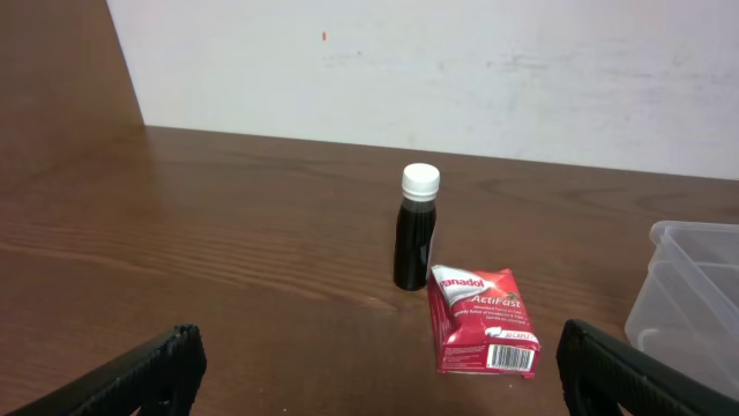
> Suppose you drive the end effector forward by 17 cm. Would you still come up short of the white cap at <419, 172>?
Yep
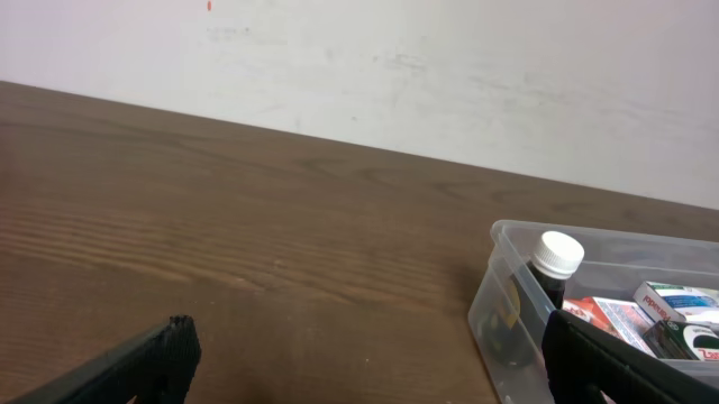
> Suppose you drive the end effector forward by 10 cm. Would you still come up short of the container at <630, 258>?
Yep
